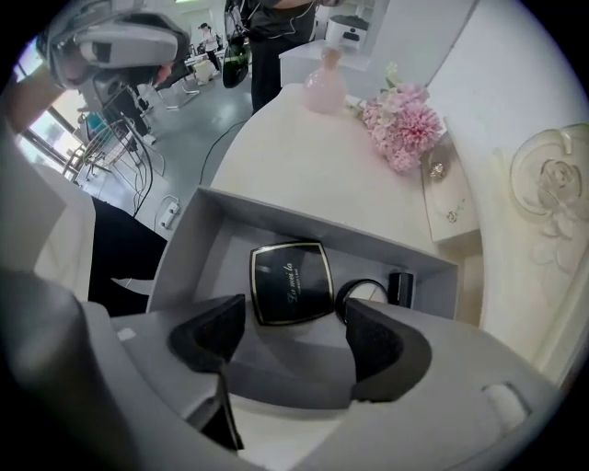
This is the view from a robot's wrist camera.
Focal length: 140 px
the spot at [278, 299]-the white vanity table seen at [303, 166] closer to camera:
the spot at [278, 299]
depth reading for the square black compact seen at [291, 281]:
104 mm
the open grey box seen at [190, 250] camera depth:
99 mm
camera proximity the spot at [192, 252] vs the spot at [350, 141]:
the spot at [192, 252]
